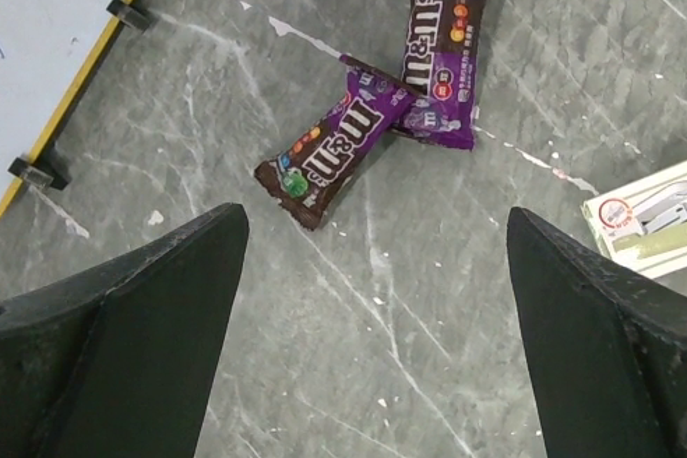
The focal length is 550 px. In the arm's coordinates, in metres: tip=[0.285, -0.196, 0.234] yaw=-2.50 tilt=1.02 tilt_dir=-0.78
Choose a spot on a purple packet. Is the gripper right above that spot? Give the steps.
Purple packet: at (448, 2)
Spot straight below the gripper: (483, 225)
Gap right in the picture ≈ -0.017 m
Gap up in the picture ≈ 0.145 m
Picture right, in the arm's axes = (cos(yaw), sin(yaw)) = (cos(-2.50), sin(-2.50)) = (-0.801, -0.598)
Picture up, in the arm's axes = (-sin(yaw), cos(yaw)) = (0.598, -0.801)
Move = gap right * picture right + gap up * picture up = -0.017 * (-0.801, -0.598) + 0.145 * (0.598, -0.801) = (0.100, -0.106) m
Target = tip + move = (0.285, -0.196) + (0.100, -0.106) = (0.385, -0.302) m
Distance to move = sqrt(0.100^2 + (-0.106)^2) = 0.146 m
Lined up (within 0.02 m)? 0.146 >= 0.02, so no
